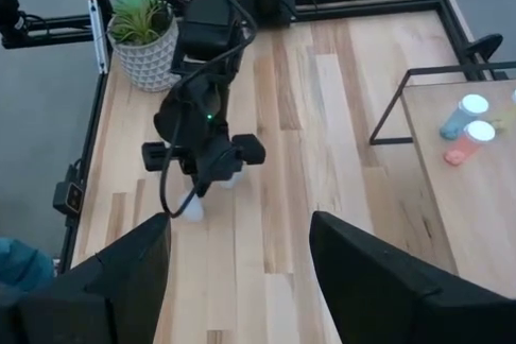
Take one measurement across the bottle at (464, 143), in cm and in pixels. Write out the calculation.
Physical span ≈ 6.3 cm
Opposite edges: (445, 159), (490, 124)
Span in the image = √((490 - 445)² + (159 - 124)²) = 57 px
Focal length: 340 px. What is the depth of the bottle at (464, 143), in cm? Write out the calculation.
Depth = focal length · physical span / span in the image = 340 · 6.3 / 57 = 37.6 cm
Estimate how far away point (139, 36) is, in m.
0.63
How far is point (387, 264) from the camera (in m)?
0.07
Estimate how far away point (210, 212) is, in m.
0.59
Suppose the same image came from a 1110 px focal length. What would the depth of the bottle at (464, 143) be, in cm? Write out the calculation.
Depth = focal length · physical span / span in the image = 1110 · 6.3 / 57 = 122.7 cm
